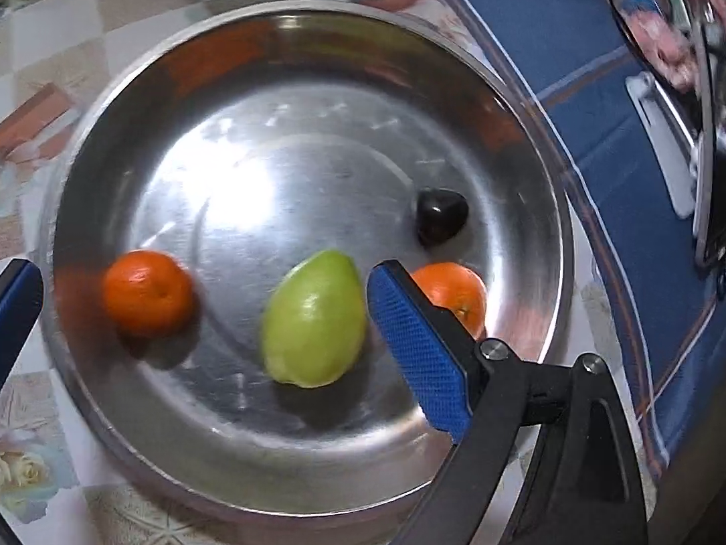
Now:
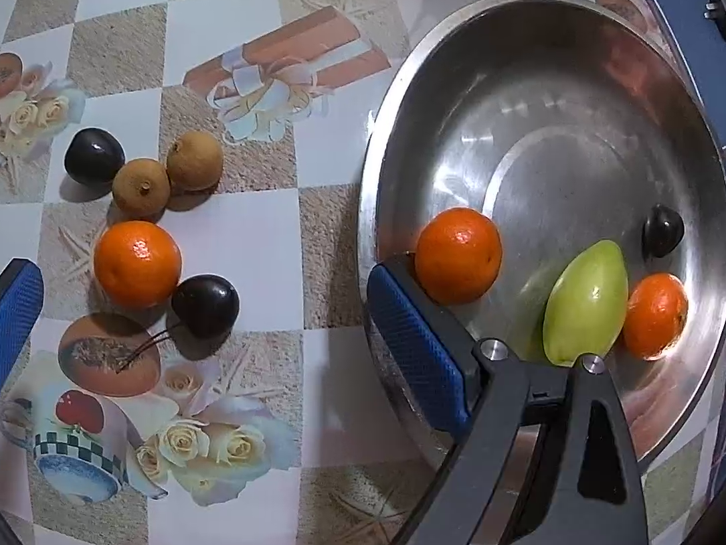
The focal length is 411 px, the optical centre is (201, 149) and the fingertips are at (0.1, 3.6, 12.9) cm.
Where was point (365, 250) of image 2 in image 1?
[49, 302]
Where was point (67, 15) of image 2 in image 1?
out of view
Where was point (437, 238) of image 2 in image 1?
[111, 281]
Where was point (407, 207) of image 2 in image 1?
[107, 253]
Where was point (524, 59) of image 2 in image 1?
[237, 78]
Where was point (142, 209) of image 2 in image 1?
out of view
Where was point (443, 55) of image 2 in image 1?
[119, 109]
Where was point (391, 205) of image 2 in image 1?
[82, 256]
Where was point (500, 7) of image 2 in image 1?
[187, 41]
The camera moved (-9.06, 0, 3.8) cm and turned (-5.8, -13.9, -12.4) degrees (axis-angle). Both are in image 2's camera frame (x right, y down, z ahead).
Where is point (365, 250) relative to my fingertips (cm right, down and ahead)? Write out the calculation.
In image 1: (49, 302)
Lens distortion: too large to triangulate
Estimated depth ≈ 12.9 cm
Right of the camera ≈ 5.6 cm
Down from the camera ≈ 3.4 cm
Offset = (right, down, depth) - fingertips = (5.6, 3.4, 12.9) - (0.1, 3.6, 12.9) = (5.5, -0.2, 0.0) cm
Would closing now pinch that exact spot? no
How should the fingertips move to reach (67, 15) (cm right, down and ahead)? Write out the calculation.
In image 1: out of view, so can't triangulate
Estimated depth ≈ 26.4 cm
Right of the camera ≈ -9.3 cm
Down from the camera ≈ -9.3 cm
Offset = (right, down, depth) - fingertips = (-9.3, -9.3, 26.4) - (0.1, 3.6, 12.9) = (-9.4, -12.9, 13.5) cm
Would closing now pinch that exact spot? no
